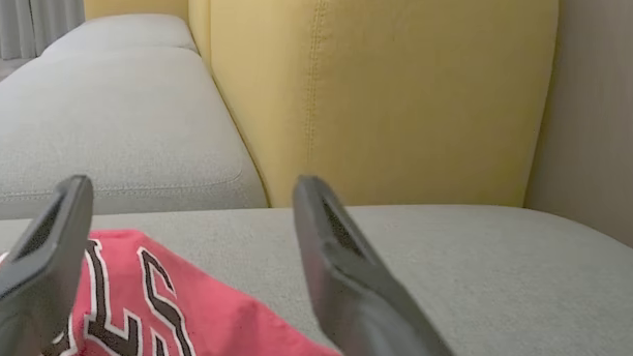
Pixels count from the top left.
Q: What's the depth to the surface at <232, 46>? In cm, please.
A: 105.1 cm
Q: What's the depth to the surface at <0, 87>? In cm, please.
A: 101.4 cm
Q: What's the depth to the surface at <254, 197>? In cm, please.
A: 70.2 cm
